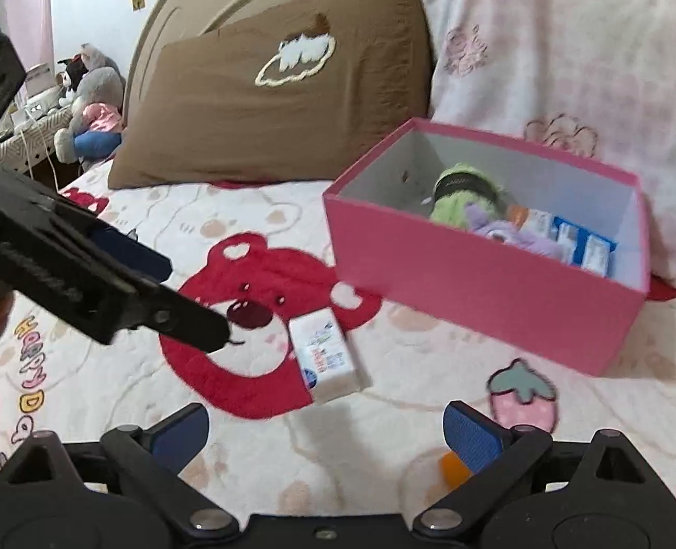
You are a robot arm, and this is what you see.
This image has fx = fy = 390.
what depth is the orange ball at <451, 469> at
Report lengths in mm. The orange ball at <451, 469> sits about 244 mm away.
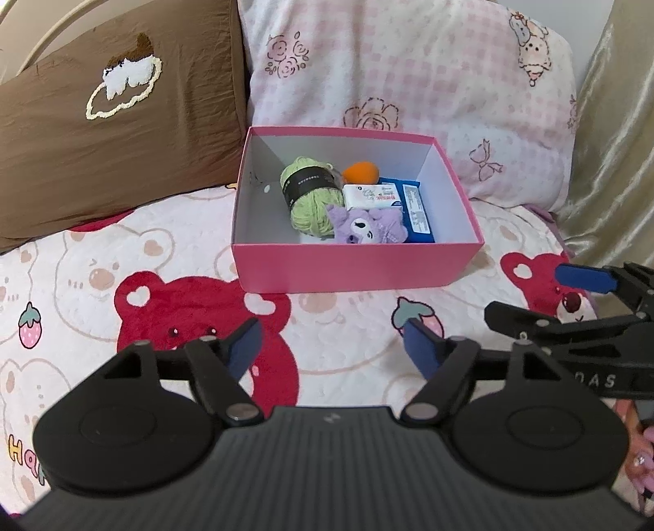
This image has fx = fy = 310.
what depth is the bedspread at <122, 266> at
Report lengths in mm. The bedspread at <122, 266> sits about 371 mm away.
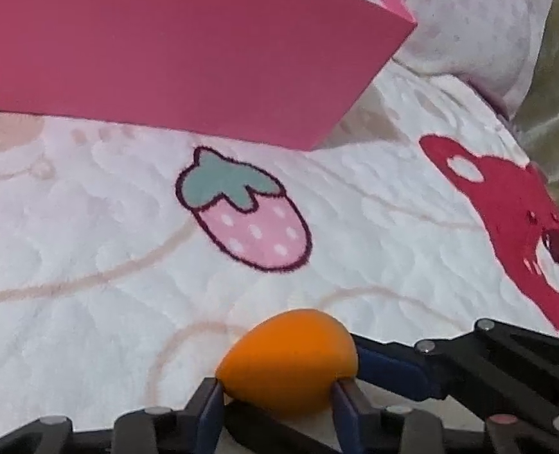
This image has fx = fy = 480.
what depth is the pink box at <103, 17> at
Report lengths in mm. The pink box at <103, 17> sits about 184 mm away.
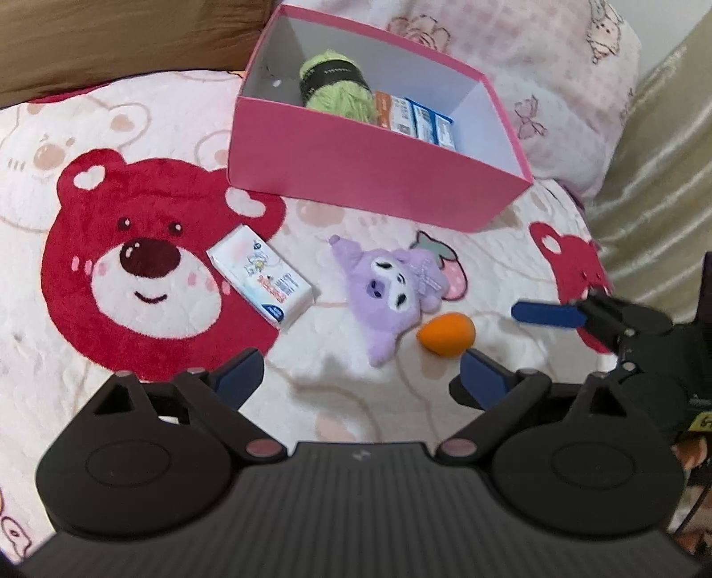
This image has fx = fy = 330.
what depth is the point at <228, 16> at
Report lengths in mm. The point at <228, 16> sits about 286 mm away.
